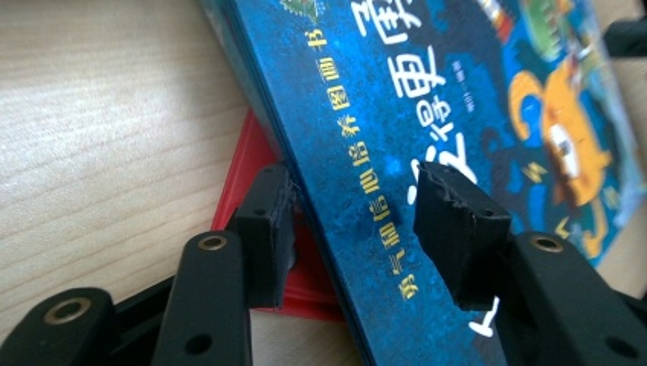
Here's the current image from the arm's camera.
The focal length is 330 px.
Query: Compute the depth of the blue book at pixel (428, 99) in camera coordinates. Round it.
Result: ~5 inches.
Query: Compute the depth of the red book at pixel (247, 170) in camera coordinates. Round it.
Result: ~5 inches.
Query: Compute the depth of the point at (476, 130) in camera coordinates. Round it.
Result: ~6 inches.
